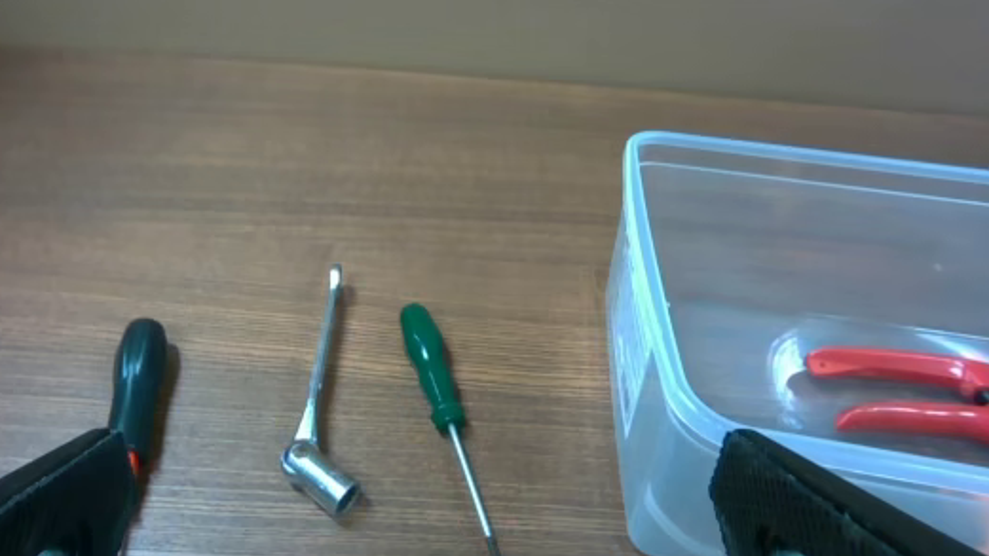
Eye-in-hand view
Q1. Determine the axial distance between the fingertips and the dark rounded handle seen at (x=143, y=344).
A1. Still 16 cm.

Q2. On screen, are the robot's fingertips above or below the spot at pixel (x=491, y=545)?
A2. In the picture, the robot's fingertips are above the spot at pixel (x=491, y=545).

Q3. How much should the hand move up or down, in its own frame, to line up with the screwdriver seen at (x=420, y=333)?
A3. It's 11 cm down.

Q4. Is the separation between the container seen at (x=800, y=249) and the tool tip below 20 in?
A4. yes

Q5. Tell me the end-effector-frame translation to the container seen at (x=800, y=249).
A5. Move 20 cm right, 8 cm down and 22 cm forward.

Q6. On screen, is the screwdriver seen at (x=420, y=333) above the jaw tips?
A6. Yes.

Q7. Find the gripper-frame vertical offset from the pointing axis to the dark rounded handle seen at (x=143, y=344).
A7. It's 10 cm down.

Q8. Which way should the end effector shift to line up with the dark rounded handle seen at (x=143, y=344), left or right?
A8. Left, as far as I can tell.

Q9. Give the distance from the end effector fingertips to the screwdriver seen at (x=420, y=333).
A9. I'd put it at 22 cm.

